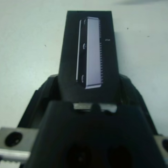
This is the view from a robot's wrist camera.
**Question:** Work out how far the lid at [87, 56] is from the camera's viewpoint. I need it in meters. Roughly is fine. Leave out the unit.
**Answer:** 0.10

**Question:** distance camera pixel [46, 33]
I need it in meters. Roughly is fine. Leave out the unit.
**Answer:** 0.17

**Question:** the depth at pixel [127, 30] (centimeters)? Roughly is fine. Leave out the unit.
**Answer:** 16

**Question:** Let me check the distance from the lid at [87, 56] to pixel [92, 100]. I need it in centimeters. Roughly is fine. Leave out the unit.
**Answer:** 4

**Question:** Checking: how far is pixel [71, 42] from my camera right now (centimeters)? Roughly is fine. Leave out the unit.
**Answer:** 11

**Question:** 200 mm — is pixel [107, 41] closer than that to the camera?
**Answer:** Yes

